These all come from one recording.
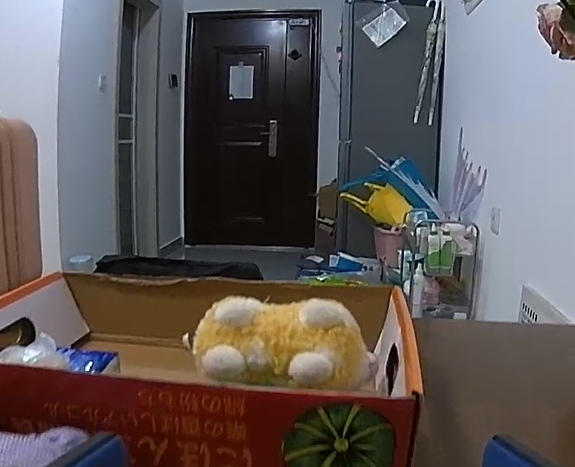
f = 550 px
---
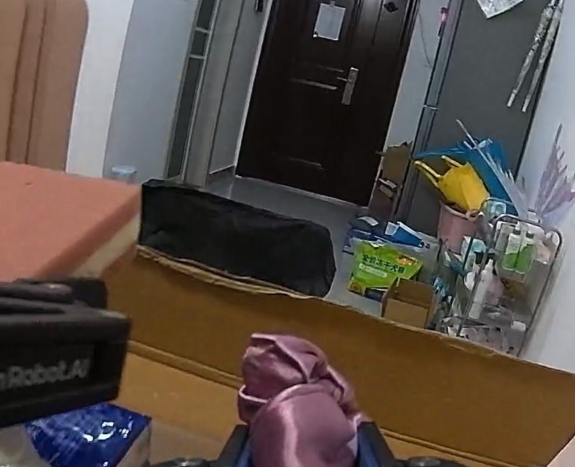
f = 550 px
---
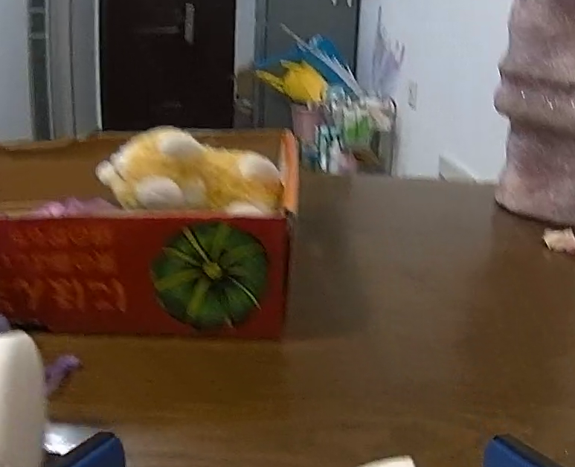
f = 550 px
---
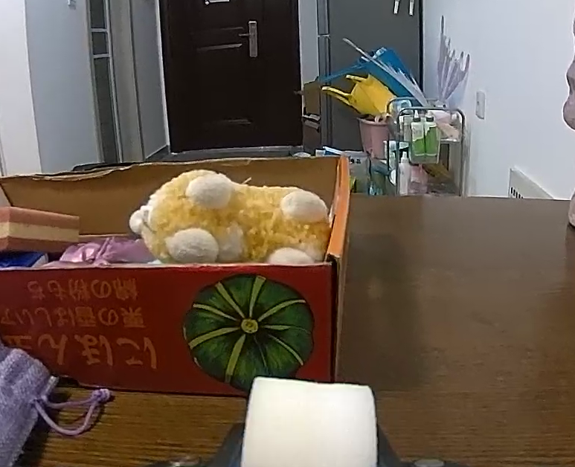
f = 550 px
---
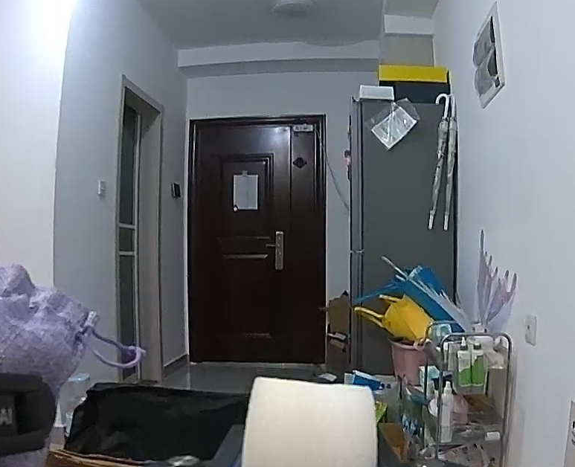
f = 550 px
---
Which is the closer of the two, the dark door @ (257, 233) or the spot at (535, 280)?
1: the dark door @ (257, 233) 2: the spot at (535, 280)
2
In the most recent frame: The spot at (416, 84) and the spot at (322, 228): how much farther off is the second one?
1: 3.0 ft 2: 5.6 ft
2
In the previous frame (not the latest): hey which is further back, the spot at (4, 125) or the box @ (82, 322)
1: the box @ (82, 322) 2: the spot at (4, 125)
2
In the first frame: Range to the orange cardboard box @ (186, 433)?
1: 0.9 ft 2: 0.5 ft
1
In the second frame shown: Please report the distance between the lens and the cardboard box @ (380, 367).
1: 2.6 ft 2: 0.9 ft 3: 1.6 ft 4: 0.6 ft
2
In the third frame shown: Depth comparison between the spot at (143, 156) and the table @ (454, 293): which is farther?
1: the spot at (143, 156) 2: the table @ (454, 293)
2
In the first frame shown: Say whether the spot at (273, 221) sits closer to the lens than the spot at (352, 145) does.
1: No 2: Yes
1
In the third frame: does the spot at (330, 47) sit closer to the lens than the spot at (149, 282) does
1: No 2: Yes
1
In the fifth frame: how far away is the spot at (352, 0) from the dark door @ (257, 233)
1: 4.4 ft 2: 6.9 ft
2
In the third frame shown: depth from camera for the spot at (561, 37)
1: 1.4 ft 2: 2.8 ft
1
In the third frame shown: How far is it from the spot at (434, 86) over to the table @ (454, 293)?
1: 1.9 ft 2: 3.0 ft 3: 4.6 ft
3
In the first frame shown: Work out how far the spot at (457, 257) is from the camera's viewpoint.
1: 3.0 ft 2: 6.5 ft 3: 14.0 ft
2
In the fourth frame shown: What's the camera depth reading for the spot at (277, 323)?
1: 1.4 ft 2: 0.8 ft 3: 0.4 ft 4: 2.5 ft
2
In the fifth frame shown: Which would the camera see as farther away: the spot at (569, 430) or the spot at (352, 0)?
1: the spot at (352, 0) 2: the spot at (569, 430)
1
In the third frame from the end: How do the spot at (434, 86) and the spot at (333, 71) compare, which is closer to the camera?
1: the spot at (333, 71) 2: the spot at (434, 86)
2
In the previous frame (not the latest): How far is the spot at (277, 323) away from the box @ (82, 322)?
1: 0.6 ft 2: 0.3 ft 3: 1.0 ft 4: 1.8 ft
2
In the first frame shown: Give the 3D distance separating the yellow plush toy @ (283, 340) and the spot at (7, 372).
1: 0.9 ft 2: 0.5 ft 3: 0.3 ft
2
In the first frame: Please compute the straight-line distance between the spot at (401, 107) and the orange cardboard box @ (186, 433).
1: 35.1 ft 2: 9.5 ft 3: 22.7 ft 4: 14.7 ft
2
